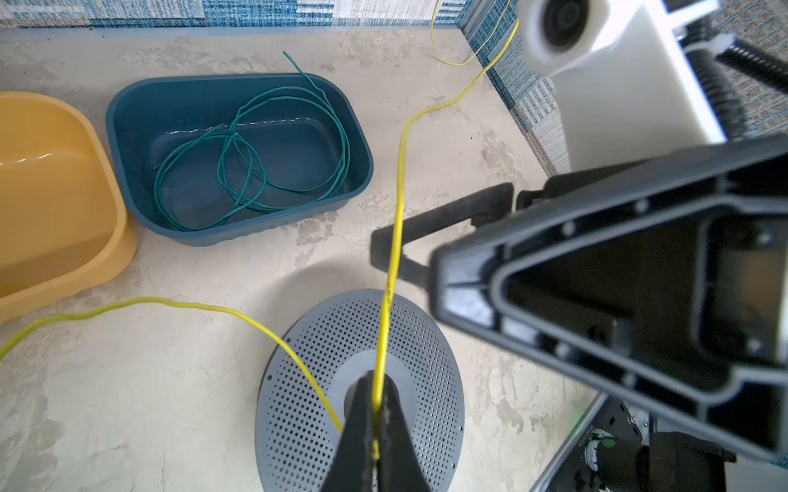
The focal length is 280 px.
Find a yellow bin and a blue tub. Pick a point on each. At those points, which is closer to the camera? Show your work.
Yellow bin: at (67, 233), depth: about 26.2 cm
Blue tub: at (160, 111), depth: about 29.6 cm
Compare the depths: 26.2 < 29.6
Closer to the camera: yellow bin
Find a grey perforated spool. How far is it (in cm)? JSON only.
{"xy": [332, 337], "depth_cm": 25.9}
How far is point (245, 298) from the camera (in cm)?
30.3
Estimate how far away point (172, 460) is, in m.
0.243
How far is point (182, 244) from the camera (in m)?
0.297
